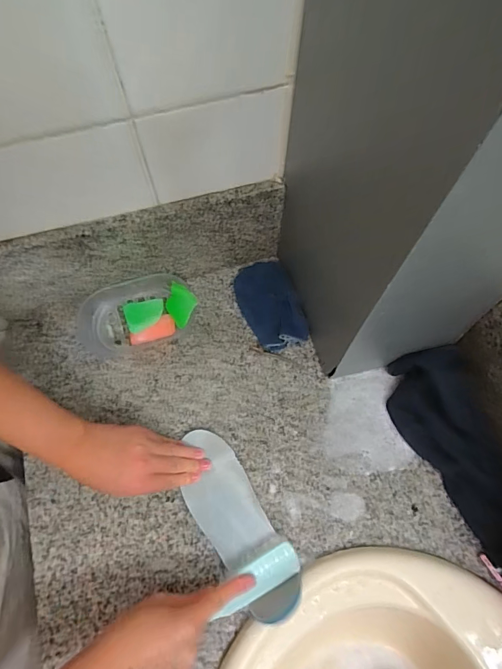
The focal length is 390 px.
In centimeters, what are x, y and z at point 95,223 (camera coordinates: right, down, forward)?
(-18.4, -13.1, 45.5)

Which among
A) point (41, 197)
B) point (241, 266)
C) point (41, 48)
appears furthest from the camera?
point (241, 266)

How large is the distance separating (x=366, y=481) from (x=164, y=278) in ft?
1.259

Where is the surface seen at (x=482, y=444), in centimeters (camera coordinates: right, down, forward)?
(29.9, 14.2, 49.9)

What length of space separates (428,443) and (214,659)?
0.352m

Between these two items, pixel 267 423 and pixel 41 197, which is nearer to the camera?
pixel 41 197

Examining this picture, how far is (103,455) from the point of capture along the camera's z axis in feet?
1.369

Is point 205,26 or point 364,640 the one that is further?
point 364,640

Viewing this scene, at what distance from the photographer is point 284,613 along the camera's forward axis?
0.408 m

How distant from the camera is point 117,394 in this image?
53.0 cm

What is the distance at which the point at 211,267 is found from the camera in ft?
1.969

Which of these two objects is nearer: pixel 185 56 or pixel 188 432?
pixel 185 56

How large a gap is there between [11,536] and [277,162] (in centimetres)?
55.9

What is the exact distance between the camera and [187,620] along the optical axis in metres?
0.368

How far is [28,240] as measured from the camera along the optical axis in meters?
0.446

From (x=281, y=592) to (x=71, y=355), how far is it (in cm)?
40.5

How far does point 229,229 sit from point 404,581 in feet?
1.564

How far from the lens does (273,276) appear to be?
59.4 cm

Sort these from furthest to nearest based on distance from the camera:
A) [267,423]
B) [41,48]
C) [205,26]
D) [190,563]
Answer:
[267,423] > [190,563] > [205,26] > [41,48]

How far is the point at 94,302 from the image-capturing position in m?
0.543

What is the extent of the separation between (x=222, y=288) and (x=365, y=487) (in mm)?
344

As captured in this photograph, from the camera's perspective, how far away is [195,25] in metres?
0.326

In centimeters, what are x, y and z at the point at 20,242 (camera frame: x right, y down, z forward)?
(-26.4, -10.5, 44.3)
